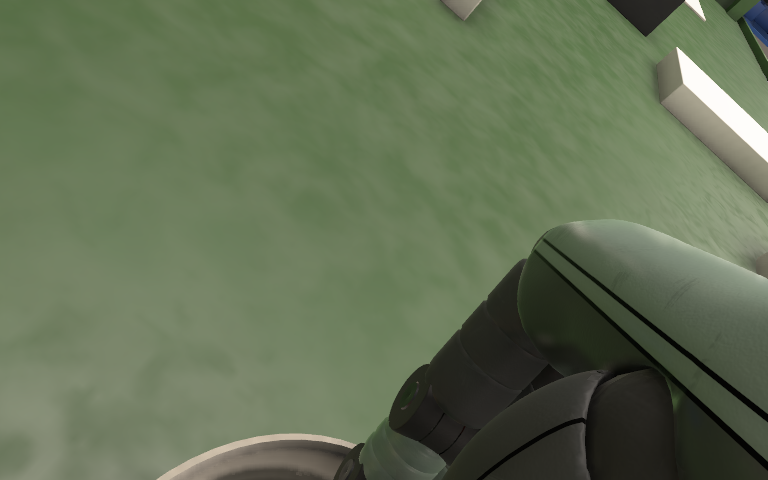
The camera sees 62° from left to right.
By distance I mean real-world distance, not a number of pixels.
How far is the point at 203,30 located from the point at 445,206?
8.58 inches

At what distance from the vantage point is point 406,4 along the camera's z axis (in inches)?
27.33

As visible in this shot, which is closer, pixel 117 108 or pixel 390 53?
pixel 117 108

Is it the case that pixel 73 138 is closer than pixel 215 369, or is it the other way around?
pixel 215 369

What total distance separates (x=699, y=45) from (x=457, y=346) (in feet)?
6.359

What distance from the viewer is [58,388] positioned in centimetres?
25.0

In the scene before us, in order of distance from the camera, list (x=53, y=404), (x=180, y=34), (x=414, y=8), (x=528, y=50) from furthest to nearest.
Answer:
1. (x=528, y=50)
2. (x=414, y=8)
3. (x=180, y=34)
4. (x=53, y=404)

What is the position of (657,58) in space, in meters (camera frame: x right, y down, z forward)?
(0.572, -0.380, 1.334)

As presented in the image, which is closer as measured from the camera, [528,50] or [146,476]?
[146,476]

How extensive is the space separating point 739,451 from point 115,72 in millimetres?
378

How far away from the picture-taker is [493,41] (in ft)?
2.593

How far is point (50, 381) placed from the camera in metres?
0.249

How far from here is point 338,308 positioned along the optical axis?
364 millimetres

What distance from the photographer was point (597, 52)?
1.065 metres

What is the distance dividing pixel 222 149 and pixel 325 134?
9.4 cm

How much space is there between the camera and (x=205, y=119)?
1.287 feet

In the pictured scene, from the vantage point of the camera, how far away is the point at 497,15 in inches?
33.94

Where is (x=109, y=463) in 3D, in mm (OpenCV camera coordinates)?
(-105, 86, 244)

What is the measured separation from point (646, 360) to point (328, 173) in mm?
355

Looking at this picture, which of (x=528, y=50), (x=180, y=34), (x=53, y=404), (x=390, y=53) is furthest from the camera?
(x=528, y=50)

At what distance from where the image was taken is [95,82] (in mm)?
357

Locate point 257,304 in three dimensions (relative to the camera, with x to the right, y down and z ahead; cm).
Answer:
(-6.6, 3.4, 33.2)

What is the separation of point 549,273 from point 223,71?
1.159ft
